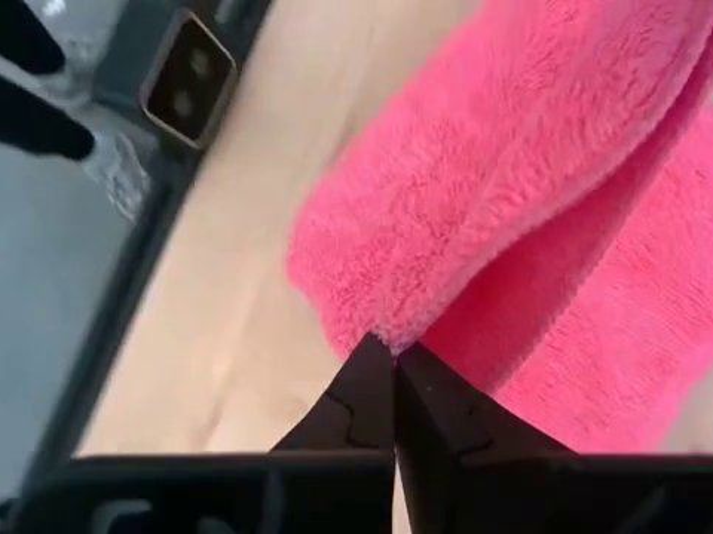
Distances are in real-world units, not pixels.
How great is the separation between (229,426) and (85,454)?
7.5 centimetres

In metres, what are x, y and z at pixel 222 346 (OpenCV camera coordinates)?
(-0.062, 0.036, 0.219)

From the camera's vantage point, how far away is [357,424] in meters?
0.065

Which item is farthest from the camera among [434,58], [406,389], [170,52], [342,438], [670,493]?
[434,58]

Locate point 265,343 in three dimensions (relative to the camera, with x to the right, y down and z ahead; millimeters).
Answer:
(-41, 34, 216)

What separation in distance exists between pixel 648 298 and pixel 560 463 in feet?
0.599

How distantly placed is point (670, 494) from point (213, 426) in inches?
8.21

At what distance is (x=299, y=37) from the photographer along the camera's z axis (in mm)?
225

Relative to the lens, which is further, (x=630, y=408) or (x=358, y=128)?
(x=358, y=128)

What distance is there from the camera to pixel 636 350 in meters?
0.190

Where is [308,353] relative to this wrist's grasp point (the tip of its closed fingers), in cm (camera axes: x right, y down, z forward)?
(-3.1, 1.9, 10.3)

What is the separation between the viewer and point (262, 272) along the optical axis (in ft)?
0.718

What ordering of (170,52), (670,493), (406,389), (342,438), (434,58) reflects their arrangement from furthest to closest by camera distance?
1. (434,58)
2. (170,52)
3. (406,389)
4. (342,438)
5. (670,493)

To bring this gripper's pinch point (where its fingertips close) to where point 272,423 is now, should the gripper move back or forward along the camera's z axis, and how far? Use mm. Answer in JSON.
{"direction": "forward", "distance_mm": 103}

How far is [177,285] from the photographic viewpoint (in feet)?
0.738

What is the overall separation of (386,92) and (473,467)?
0.190 m

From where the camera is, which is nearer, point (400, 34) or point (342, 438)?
point (342, 438)

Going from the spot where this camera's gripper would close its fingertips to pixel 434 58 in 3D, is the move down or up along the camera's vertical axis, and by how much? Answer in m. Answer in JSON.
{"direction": "up", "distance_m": 0.109}

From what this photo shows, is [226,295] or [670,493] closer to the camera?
[670,493]

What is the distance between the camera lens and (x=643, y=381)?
0.189m

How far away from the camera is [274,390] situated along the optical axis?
21.3 cm

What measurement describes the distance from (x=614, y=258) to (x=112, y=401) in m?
0.231

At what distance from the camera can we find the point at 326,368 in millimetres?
211

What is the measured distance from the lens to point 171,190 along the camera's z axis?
9.01 inches

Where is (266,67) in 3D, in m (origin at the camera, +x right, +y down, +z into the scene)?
(-0.043, -0.094, 0.227)

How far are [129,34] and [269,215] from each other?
0.291 ft

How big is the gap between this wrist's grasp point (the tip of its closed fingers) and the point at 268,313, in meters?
0.118
